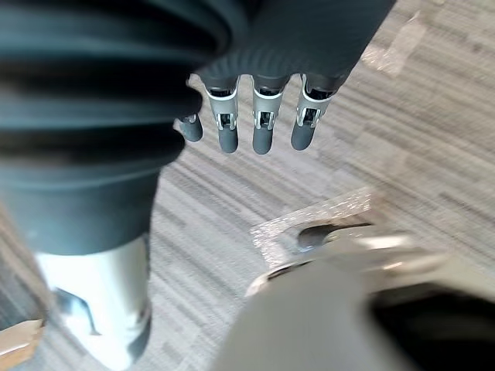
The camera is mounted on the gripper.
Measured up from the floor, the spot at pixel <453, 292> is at 39.5 cm.
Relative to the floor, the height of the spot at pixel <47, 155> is 56.3 cm.
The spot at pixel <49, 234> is 55.4 cm above the floor.
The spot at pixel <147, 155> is 55.1 cm above the floor.
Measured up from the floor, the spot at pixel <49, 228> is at 55.5 cm.
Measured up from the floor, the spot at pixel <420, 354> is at 44.2 cm.
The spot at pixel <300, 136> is 44.3 cm above the floor.
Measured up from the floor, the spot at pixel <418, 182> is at 0.0 cm.
